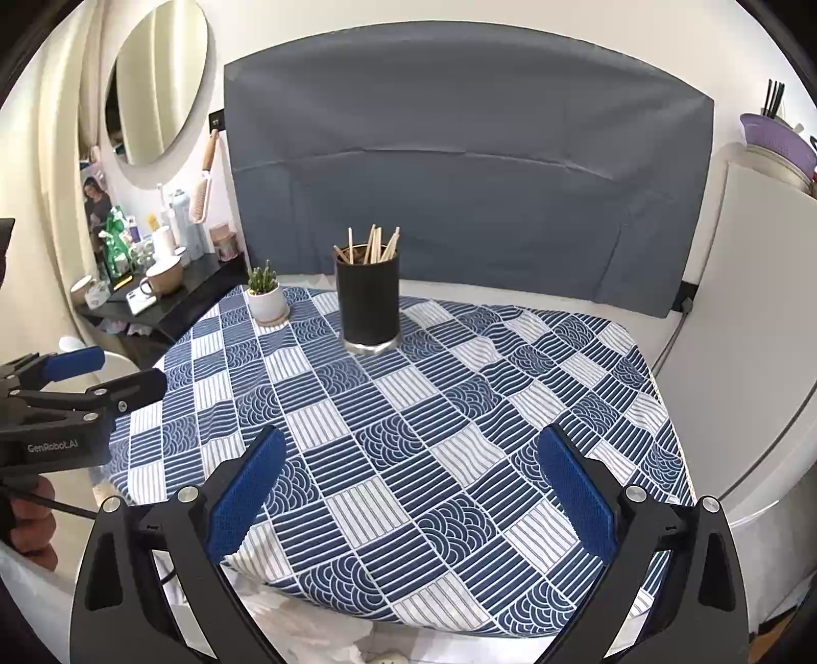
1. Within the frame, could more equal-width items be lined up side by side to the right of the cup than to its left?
Yes
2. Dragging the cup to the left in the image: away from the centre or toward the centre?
Away from the centre
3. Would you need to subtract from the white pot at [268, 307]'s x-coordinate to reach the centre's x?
No
